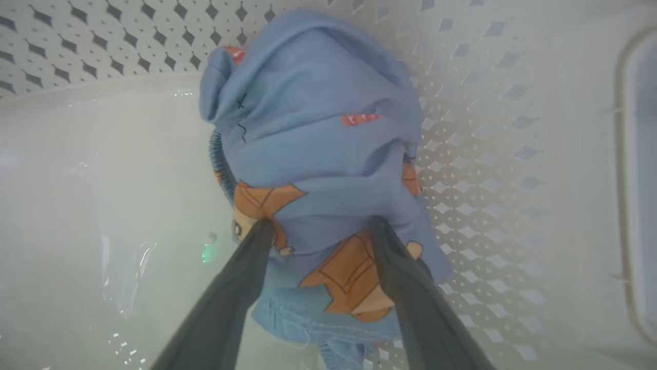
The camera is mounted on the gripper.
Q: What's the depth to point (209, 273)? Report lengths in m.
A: 0.155 m
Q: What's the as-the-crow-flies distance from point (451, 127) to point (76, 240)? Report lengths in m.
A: 0.205 m
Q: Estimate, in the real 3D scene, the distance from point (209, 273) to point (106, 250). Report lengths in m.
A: 0.056 m
